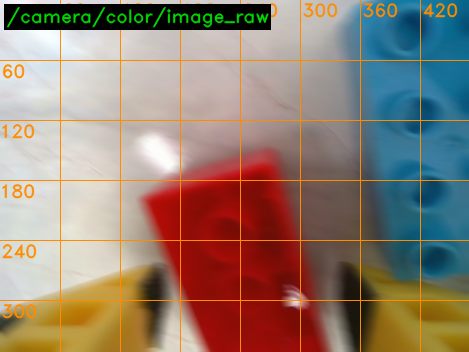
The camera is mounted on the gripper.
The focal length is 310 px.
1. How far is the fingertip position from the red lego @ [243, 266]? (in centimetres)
2.1 centimeters
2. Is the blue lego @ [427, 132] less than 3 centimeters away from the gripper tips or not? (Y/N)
N
